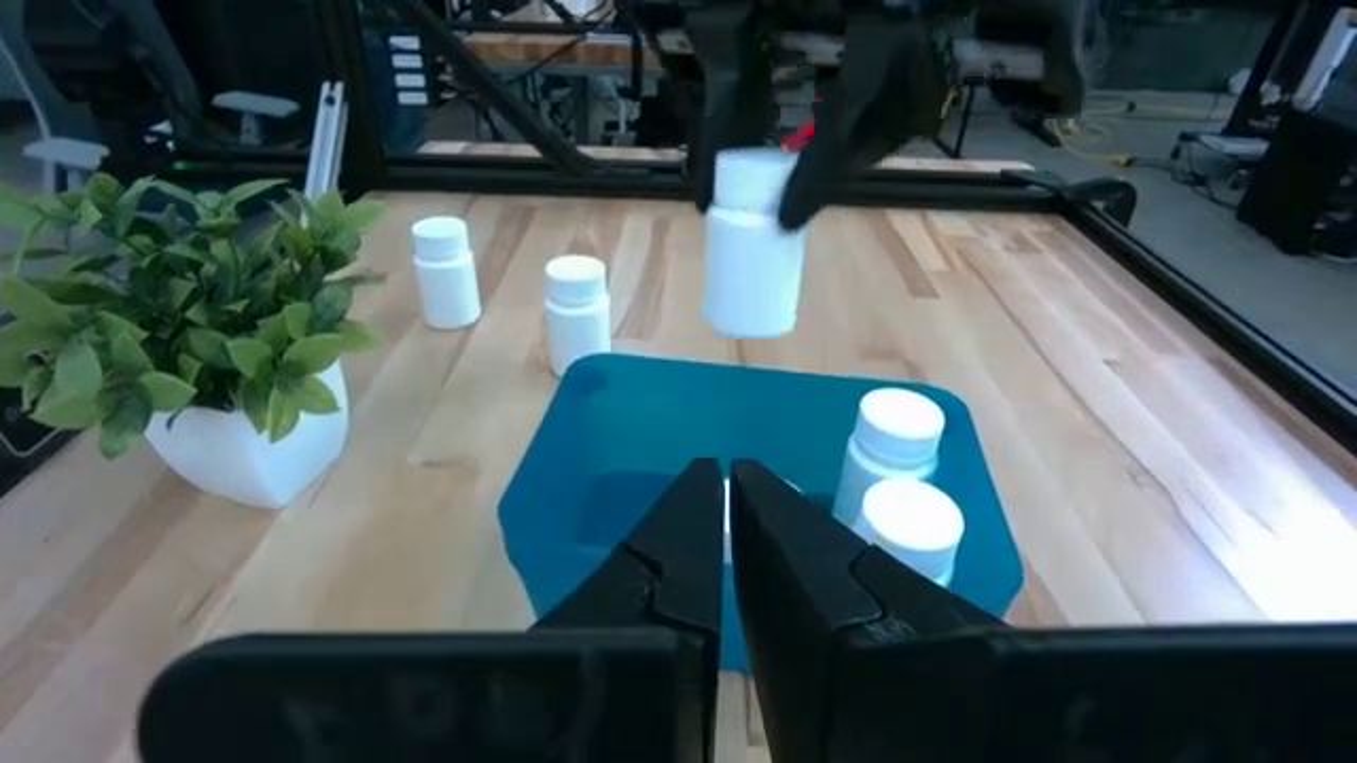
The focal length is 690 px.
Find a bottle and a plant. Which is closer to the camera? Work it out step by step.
Bottle: at (446, 263), depth: about 46.1 cm
Plant: at (185, 316), depth: about 27.8 cm
Depths: 27.8 < 46.1
Closer: plant
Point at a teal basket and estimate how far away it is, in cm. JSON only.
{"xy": [647, 414], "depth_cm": 34.8}
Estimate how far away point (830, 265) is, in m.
0.592
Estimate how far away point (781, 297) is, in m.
0.273
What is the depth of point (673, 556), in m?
0.072
